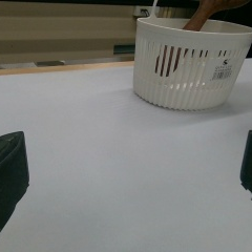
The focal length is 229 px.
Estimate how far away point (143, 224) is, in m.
0.157
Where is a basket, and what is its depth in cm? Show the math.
Location: (193, 68)
Endpoints: (135, 54), (246, 54)
Size in pixels = 246 - 135 = 111 px
Real size: about 14.0 cm
Depth = focal length * real size / size in pixels = 229 * 14.0 / 111 = 28.9 cm
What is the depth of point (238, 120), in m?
0.295
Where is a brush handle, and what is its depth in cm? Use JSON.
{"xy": [203, 16], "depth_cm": 31.0}
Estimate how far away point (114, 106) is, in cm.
30.6
